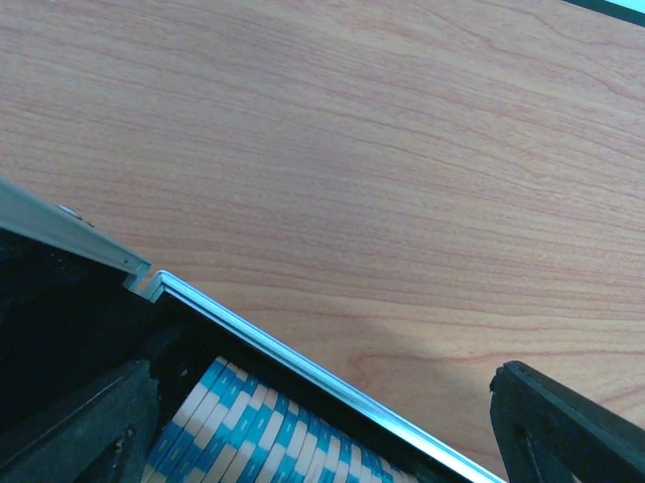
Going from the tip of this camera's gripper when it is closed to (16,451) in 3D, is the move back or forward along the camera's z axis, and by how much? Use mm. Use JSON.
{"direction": "back", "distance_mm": 41}

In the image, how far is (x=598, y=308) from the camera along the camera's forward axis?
16.4 centimetres

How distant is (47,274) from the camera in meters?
0.088

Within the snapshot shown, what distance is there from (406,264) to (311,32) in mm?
106

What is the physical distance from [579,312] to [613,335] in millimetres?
17

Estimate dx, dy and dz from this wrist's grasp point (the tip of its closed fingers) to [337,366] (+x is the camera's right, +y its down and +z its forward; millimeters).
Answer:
(5, 10, 47)

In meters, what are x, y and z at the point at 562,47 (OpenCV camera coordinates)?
(0.118, -0.094, 0.189)

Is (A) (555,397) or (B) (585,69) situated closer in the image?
(A) (555,397)

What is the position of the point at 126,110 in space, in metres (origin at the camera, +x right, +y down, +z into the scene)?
(-0.073, -0.050, 0.148)

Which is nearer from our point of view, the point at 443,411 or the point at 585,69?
the point at 443,411

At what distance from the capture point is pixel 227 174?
5.88 inches

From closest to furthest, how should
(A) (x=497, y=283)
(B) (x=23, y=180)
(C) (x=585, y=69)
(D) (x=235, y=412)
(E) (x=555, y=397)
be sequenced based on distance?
(E) (x=555, y=397) < (D) (x=235, y=412) < (B) (x=23, y=180) < (A) (x=497, y=283) < (C) (x=585, y=69)

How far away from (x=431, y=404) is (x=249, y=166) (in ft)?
0.368

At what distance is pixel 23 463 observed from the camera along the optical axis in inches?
2.12

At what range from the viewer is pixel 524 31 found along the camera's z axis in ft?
0.613

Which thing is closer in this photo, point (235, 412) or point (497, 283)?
point (235, 412)

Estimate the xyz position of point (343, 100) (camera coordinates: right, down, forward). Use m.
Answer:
(0.010, -0.059, 0.164)

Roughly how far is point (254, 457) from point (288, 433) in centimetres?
1.0

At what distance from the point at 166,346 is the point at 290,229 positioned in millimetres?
65

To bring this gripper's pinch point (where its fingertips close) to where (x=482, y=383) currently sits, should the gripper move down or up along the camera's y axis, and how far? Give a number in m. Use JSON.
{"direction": "down", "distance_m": 0.019}

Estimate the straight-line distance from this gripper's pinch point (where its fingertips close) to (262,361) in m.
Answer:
0.023

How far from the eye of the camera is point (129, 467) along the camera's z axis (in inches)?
3.20

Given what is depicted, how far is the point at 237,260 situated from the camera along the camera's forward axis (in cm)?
14.4

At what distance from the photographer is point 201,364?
112 millimetres

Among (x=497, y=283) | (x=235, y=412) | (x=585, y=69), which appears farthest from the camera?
(x=585, y=69)

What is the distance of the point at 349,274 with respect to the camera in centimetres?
14.9

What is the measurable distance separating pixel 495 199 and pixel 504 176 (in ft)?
0.039
